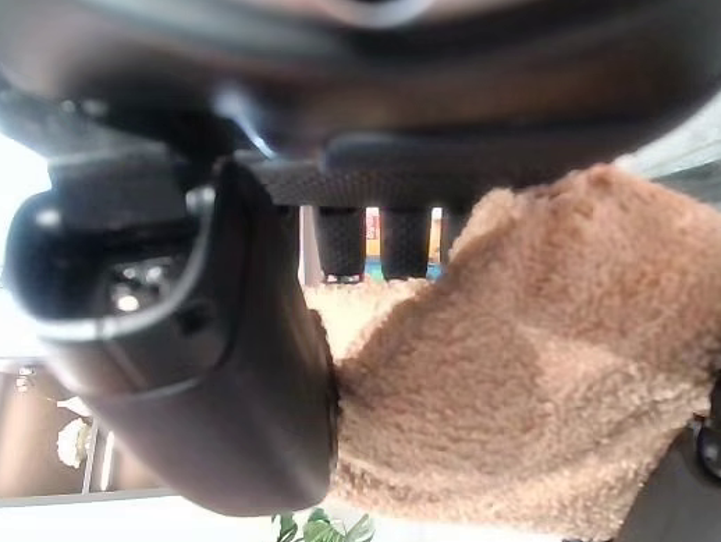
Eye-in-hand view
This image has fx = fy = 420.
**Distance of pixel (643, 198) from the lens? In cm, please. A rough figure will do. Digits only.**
8

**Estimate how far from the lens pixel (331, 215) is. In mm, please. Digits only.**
110

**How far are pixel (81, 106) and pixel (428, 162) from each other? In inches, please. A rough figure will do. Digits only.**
2

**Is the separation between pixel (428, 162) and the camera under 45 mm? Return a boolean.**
False

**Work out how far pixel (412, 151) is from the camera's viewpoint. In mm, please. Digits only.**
63

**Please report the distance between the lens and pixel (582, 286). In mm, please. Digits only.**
86

